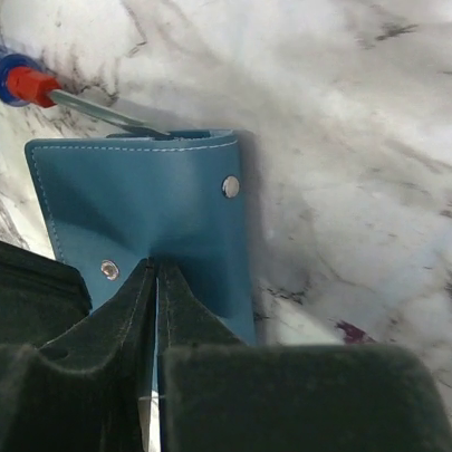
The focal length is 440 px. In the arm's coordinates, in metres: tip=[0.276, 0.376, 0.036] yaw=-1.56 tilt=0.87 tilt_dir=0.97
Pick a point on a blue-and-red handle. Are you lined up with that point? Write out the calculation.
Blue-and-red handle: at (0, 70)
Where the gripper would land, going straight down: (159, 270)
Offset right in the image ≈ -0.102 m
Offset up in the image ≈ 0.059 m
Image right, in the arm's axes = (cos(yaw), sin(yaw)) = (cos(-1.56), sin(-1.56)) = (0.011, -1.000)
Image up, in the arm's axes = (-sin(yaw), cos(yaw)) = (1.000, 0.011)
Move = offset right * image right + offset up * image up = -0.102 * (0.011, -1.000) + 0.059 * (1.000, 0.011) = (0.058, 0.103) m
Goal = tip + move = (0.276, 0.376) + (0.058, 0.103) = (0.334, 0.479) m
Length of the move = sqrt(0.058^2 + 0.103^2) = 0.118 m
Lined up (within 0.02 m)? 0.118 >= 0.02, so no
